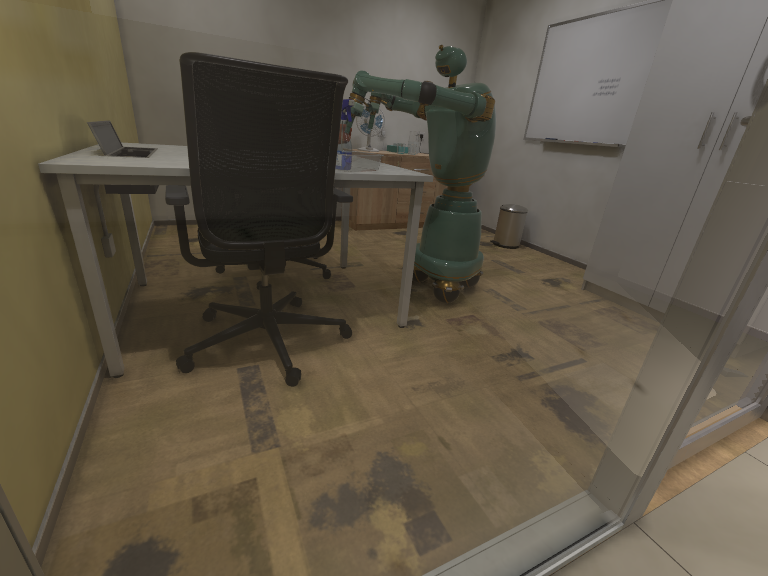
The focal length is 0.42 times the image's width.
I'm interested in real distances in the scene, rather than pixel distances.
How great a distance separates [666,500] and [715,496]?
0.168 m

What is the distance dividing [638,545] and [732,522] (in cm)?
32.8

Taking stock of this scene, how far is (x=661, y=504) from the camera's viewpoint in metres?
1.043

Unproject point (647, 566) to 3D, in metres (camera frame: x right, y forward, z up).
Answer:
(0.642, 0.882, -0.679)

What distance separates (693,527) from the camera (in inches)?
38.79

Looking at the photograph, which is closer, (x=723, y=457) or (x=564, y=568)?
(x=564, y=568)

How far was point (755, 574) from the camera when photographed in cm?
88.6

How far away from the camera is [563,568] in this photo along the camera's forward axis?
0.863 m

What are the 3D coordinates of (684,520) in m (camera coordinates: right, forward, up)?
(0.832, 1.002, -0.643)

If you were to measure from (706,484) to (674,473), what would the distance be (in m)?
0.083

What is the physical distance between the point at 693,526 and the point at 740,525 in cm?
14.3

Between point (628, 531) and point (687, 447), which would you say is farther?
point (687, 447)

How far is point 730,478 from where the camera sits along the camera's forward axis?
3.766 feet

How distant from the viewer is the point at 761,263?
66.5 cm

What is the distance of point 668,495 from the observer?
1.072m

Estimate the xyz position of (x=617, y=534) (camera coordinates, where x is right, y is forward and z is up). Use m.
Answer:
(0.613, 0.950, -0.647)

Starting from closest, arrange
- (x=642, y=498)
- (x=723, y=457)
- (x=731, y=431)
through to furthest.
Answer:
(x=642, y=498), (x=723, y=457), (x=731, y=431)

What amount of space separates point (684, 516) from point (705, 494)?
0.472ft

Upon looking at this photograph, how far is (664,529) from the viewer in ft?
3.193

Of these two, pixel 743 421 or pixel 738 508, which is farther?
pixel 743 421

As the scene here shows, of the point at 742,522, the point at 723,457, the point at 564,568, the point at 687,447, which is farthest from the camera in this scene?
the point at 723,457

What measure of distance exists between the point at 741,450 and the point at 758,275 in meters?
0.992

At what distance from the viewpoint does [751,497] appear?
108.9 cm
